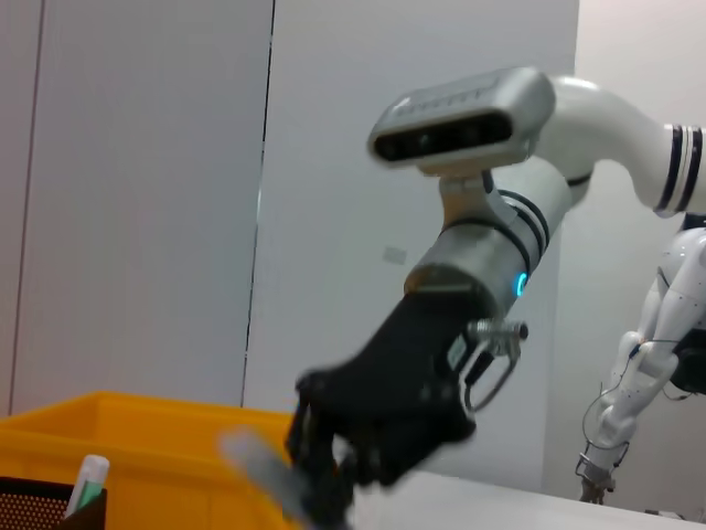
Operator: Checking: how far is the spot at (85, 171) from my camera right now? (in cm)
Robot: 61.8 cm
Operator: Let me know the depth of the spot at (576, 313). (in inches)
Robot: 92.8 in
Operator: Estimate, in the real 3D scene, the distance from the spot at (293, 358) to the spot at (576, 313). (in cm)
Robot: 168.0 cm
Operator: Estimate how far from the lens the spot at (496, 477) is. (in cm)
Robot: 84.5 cm
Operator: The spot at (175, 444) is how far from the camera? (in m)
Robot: 0.538 m
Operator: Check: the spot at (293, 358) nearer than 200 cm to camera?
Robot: yes
